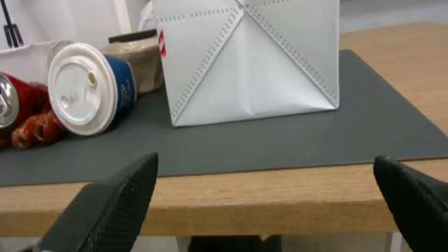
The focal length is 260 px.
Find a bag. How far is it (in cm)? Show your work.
Pixel: (247, 22)
Edges: (159, 40), (338, 40)
Size in pixels = 338 - 159 = 179 px
Physical size ≈ 19.3 cm
Distance = focal length · physical size / size in pixels = 260 · 19.3 / 179 = 28.0 cm
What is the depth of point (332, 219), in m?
0.169
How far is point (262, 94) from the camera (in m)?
0.296
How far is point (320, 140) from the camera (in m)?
0.232
